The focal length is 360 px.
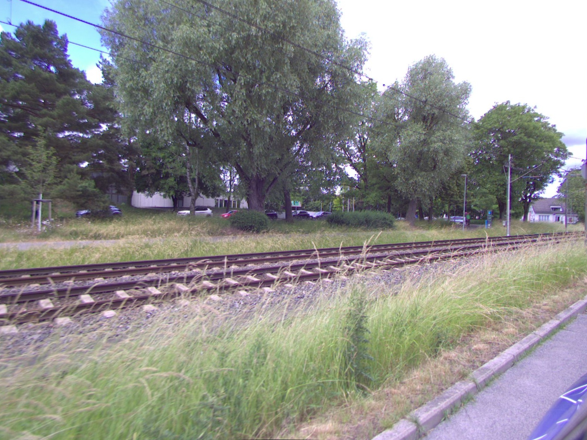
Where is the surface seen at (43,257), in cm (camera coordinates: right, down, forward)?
(-871, 128, 1235)

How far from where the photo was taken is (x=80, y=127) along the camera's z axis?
24520 millimetres

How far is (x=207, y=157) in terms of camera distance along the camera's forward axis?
2252 centimetres

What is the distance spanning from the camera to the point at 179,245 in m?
15.5

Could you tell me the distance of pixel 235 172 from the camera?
23.5 metres

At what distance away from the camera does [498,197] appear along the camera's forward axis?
45608 mm

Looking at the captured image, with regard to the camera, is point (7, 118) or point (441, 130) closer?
point (7, 118)

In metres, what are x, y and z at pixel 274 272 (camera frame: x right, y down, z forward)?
(-0.53, 1.41, 10.19)

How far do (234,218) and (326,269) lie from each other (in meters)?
14.3

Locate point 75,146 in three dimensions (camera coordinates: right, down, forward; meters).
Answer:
(-14.36, -4.66, 23.34)

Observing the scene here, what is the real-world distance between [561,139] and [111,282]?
55.9m

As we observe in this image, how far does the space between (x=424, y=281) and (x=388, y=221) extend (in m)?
26.0

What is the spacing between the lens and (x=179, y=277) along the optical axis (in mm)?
8342

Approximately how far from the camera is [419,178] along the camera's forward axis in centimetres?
3794

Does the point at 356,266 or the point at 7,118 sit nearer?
the point at 356,266

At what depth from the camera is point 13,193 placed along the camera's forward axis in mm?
19959

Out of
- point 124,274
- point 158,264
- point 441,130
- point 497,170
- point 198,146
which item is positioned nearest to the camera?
point 124,274

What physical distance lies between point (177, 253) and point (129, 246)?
1979mm

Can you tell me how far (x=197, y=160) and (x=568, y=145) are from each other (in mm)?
54781

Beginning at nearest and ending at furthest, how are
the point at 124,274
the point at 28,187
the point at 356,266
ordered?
1. the point at 124,274
2. the point at 356,266
3. the point at 28,187

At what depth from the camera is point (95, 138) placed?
2313cm

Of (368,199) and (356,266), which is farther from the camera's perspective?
(368,199)

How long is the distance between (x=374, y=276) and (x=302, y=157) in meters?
15.9
